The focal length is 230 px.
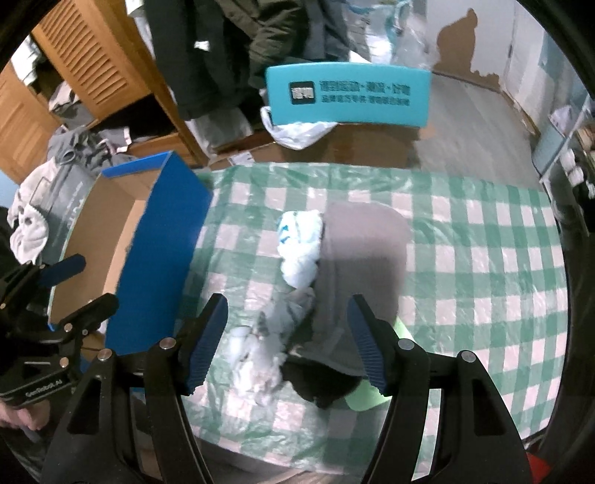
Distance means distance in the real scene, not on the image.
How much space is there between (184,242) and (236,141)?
1.988 feet

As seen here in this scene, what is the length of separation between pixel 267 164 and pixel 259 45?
270 mm

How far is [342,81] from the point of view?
0.36 metres

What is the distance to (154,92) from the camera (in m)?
0.55

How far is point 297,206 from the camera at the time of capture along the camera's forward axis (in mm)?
310

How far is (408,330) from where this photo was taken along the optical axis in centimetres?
22.7

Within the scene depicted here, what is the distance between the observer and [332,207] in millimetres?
288

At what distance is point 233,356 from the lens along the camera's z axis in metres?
0.23

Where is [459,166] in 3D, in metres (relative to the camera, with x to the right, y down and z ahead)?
(0.674, -0.292, 0.680)

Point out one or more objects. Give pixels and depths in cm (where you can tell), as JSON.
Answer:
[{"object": "grey-white crumpled cloth", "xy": [260, 350], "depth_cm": 20.0}, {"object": "grey garment", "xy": [364, 253], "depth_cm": 24.8}, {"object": "wooden cabinet", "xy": [89, 71]}, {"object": "green checked tablecloth", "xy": [483, 238], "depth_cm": 23.4}]

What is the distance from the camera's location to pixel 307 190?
312mm

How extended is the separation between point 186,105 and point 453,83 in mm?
1534

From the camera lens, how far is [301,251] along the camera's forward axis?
0.25 metres

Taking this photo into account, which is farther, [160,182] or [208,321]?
[160,182]

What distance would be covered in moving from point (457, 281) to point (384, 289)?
0.365 feet

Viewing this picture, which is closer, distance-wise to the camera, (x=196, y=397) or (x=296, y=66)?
(x=196, y=397)

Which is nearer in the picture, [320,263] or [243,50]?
[320,263]

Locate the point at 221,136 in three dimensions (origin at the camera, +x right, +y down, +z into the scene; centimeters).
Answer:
(-23.9, -37.7, 74.3)
